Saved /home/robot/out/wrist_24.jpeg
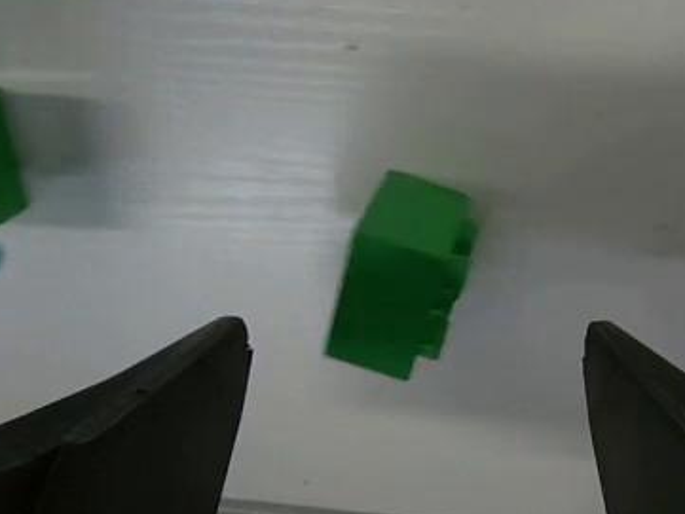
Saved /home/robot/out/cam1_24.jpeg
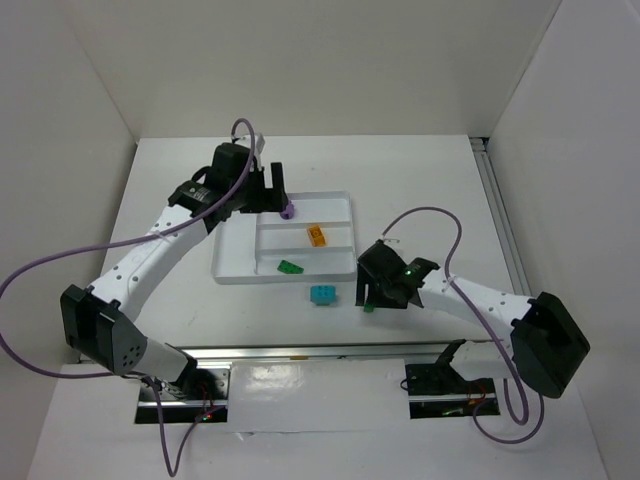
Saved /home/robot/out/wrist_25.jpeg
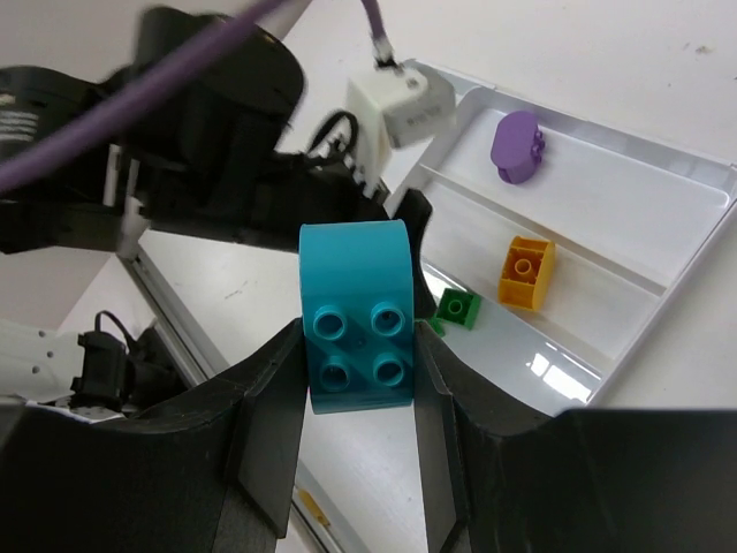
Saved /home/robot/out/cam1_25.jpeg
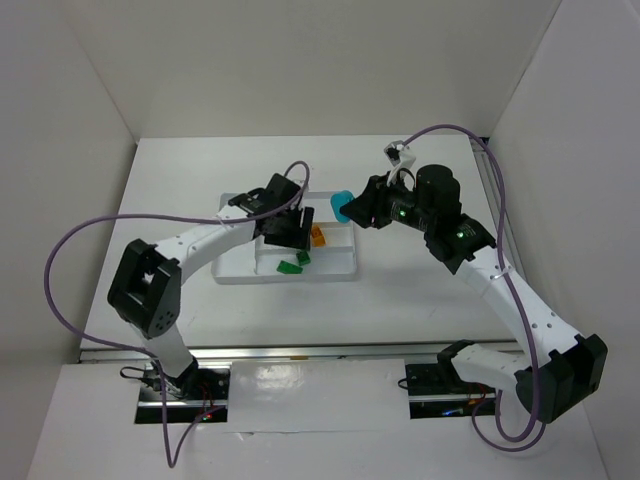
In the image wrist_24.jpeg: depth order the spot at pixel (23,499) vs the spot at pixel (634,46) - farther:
The spot at pixel (634,46)
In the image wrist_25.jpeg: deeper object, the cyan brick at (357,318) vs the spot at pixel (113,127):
The spot at pixel (113,127)
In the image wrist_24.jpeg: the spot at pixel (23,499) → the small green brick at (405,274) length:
0.081 m
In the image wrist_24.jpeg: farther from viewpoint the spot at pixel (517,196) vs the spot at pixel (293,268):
The spot at pixel (293,268)
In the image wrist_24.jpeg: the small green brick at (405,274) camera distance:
0.144 m
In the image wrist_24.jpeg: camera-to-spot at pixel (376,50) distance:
0.155 m
